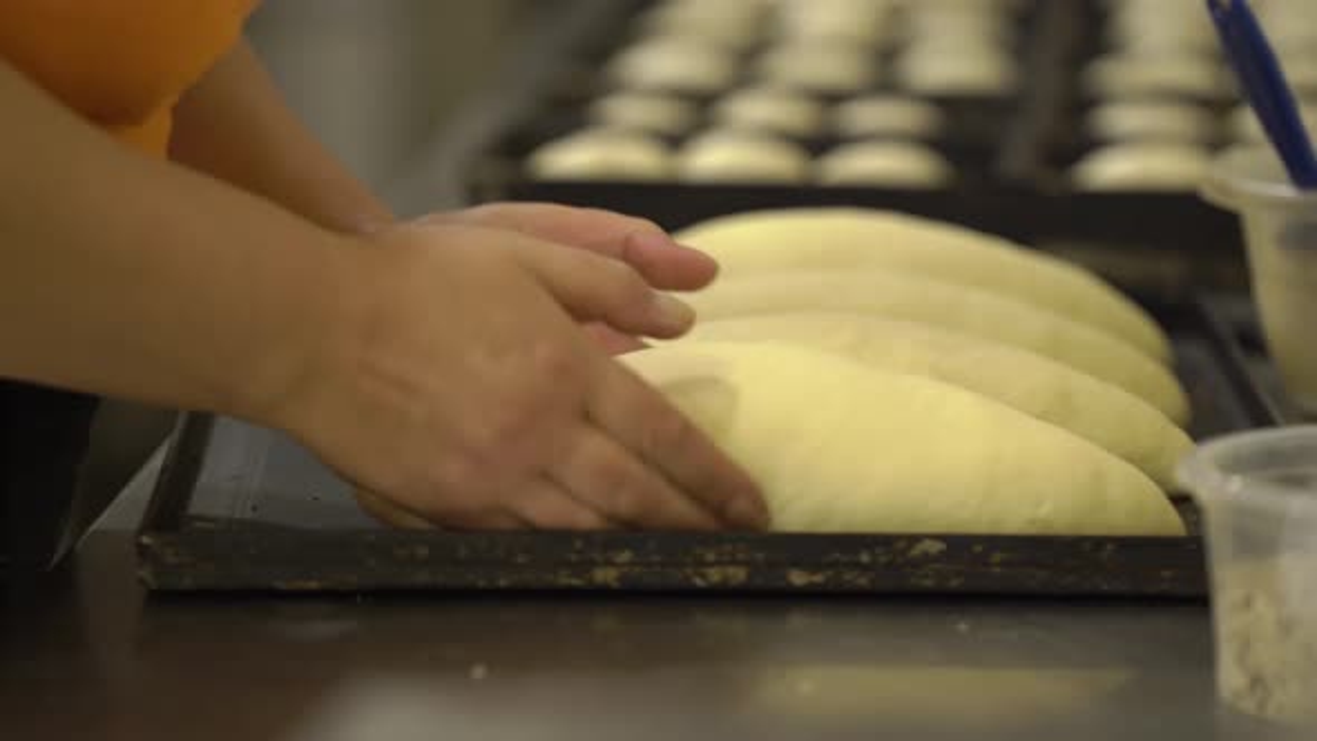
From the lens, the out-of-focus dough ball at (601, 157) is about 77.1 in away.
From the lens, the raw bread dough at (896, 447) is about 48.4 in away.
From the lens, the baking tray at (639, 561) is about 46.8 in away.
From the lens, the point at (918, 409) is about 49.0 in away.
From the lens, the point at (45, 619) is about 47.6 in away.
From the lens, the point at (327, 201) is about 55.4 in away.
